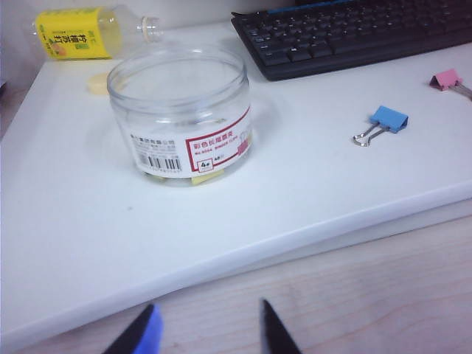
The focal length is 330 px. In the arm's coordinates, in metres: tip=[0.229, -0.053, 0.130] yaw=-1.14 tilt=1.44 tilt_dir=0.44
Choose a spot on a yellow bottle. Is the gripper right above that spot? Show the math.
Yellow bottle: at (81, 33)
Going straight down, the gripper lands: below the image
Error right in the image ≈ -0.194 m
Error up in the image ≈ 0.385 m
Image right, in the arm's axes = (cos(yaw), sin(yaw)) = (cos(-1.14), sin(-1.14)) = (0.418, -0.909)
Image up, in the arm's axes = (-sin(yaw), cos(yaw)) = (0.909, 0.418)
Move = error right · image right + error up · image up = -0.194 · (0.418, -0.909) + 0.385 · (0.909, 0.418) = (0.269, 0.337) m
Target = tip + move = (0.229, -0.053) + (0.269, 0.337) = (0.498, 0.284) m
Distance to move = √(0.269² + 0.337²) = 0.431 m
Lined up (within 0.02 m)? 0.431 ≥ 0.02, so no
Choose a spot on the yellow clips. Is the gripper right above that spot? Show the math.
Yellow clips: at (207, 175)
Going straight down, the gripper lands: below the image
Error right in the image ≈ -0.022 m
Error up in the image ≈ 0.140 m
Image right, in the arm's axes = (cos(yaw), sin(yaw)) = (cos(-1.14), sin(-1.14)) = (0.418, -0.909)
Image up, in the arm's axes = (-sin(yaw), cos(yaw)) = (0.909, 0.418)
Move = error right · image right + error up · image up = -0.022 · (0.418, -0.909) + 0.140 · (0.909, 0.418) = (0.118, 0.079) m
Target = tip + move = (0.229, -0.053) + (0.118, 0.079) = (0.347, 0.026) m
Distance to move = √(0.118² + 0.079²) = 0.142 m
Lined up (within 0.02 m)? 0.142 ≥ 0.02, so no
